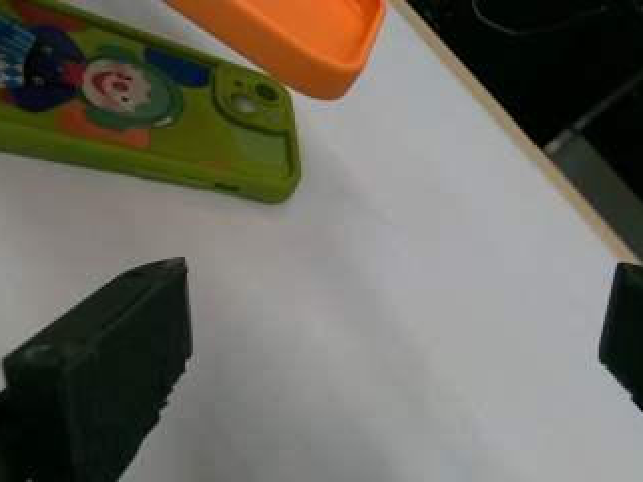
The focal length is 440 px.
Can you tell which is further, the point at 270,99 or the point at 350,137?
the point at 350,137

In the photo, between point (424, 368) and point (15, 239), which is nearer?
point (15, 239)

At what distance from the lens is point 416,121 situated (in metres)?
0.303

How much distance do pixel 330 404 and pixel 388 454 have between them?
2.9 cm

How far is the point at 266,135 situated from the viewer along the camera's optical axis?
20.5 cm

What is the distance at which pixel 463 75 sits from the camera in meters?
0.453

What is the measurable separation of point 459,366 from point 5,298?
17.4 centimetres

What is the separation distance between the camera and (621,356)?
8.0cm

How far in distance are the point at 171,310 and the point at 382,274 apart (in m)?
0.140

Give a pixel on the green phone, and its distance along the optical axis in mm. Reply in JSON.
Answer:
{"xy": [115, 99], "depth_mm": 176}

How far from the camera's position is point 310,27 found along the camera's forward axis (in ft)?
0.460

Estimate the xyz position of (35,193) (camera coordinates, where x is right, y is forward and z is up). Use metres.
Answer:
(-0.096, 0.153, 0.016)

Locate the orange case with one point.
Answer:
[288,35]

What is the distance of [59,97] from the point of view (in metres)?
0.164

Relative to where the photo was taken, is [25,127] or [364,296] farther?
[364,296]

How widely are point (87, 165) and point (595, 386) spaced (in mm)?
273

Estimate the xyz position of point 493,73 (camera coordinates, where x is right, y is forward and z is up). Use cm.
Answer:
(54.8, 135.0, 53.4)

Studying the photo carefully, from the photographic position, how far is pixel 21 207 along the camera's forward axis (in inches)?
5.84

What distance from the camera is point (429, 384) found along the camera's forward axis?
18.4 centimetres
